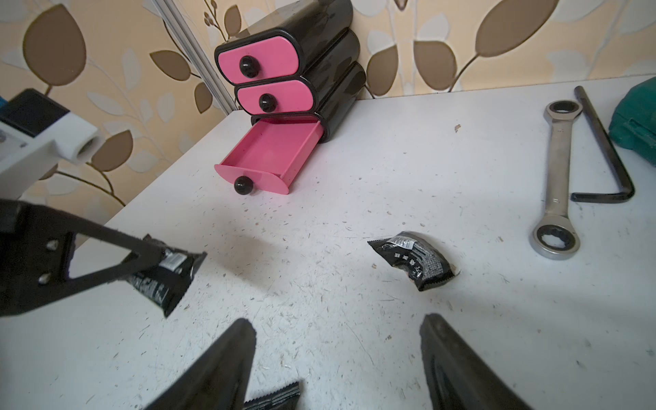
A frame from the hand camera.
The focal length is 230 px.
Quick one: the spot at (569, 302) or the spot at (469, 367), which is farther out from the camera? The spot at (569, 302).
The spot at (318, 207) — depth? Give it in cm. Around 35 cm.
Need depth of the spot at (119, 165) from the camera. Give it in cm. Around 59 cm.
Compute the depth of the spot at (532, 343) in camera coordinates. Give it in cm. Around 18 cm.
